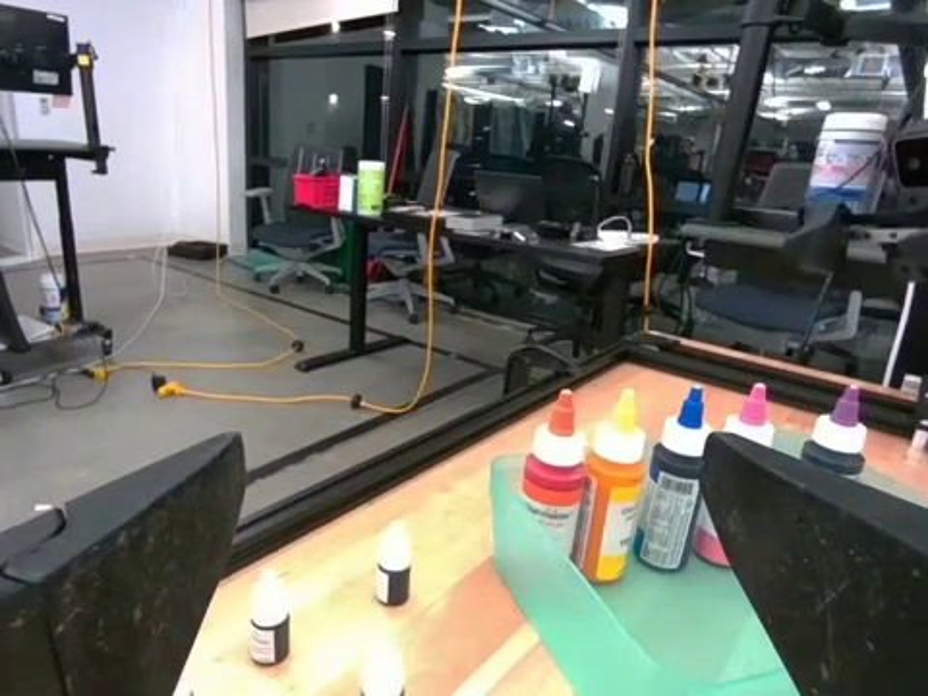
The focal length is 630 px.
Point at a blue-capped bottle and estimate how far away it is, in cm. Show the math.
Location: (673, 490)
Edges: (659, 569), (693, 387)
Size in pixels = √((693 − 659)² + (569 − 387)²) = 185 px
Real size ≈ 11.6 cm
Depth = focal length × real size ÷ size in pixels = 630 × 11.6 ÷ 185 = 39.5 cm
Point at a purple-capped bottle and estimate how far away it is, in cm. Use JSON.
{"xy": [832, 451], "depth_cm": 38.9}
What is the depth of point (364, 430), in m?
2.30
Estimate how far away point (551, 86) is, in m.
3.21
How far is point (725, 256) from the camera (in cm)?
104.0
